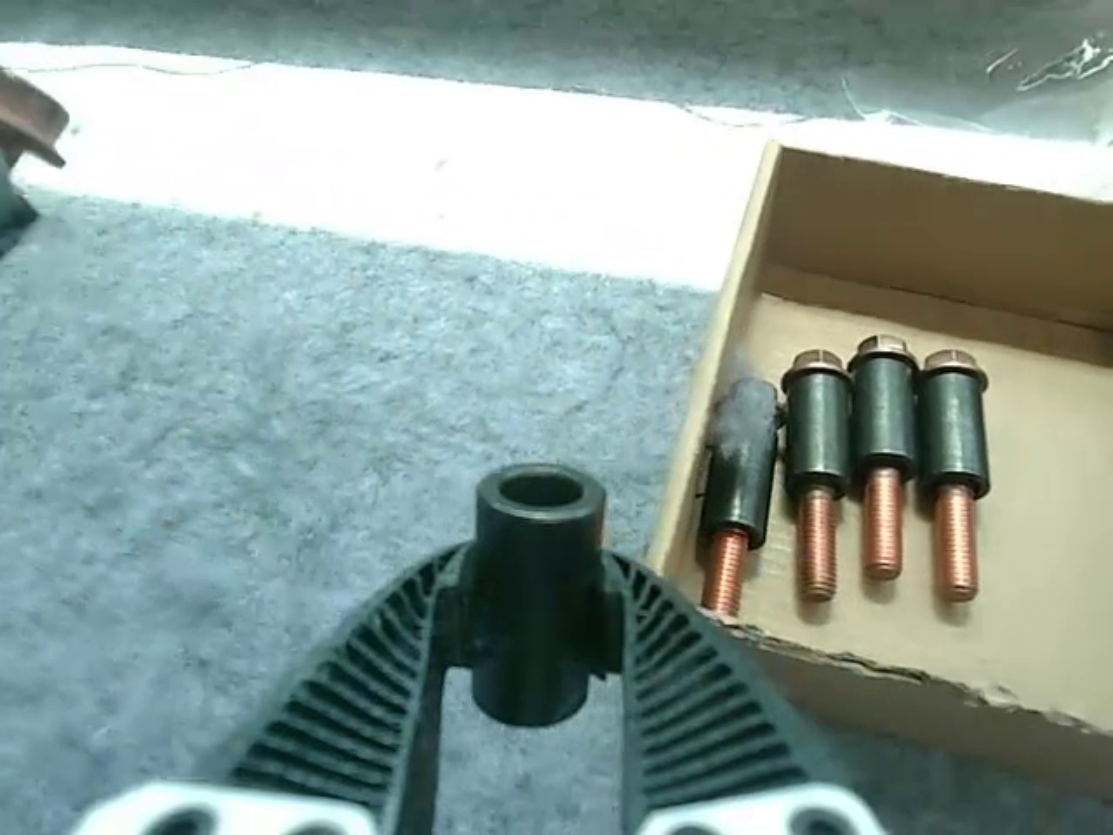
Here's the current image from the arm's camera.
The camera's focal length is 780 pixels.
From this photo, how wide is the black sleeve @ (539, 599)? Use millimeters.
21 mm.
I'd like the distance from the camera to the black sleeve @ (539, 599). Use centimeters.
11.0 cm.
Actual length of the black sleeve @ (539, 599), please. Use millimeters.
39 mm.
